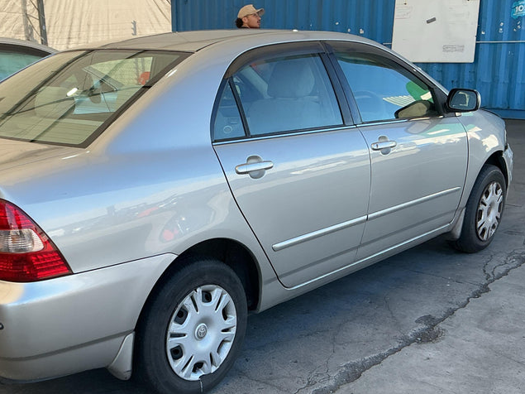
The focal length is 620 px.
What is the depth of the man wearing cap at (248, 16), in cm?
594.9
